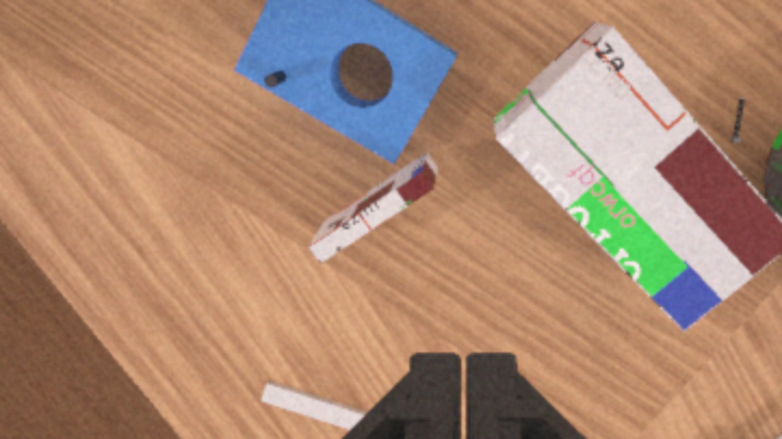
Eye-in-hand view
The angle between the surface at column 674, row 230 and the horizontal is 0°.
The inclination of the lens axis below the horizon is 72°.
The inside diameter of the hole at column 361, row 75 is 3 cm.
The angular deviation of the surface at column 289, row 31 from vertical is 90°.
